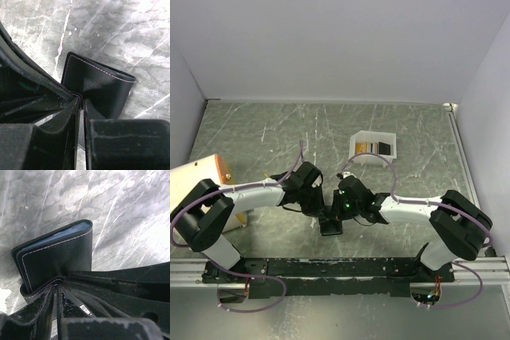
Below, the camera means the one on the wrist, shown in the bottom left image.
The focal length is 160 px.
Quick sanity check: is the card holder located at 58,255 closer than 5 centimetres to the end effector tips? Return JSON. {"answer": true}
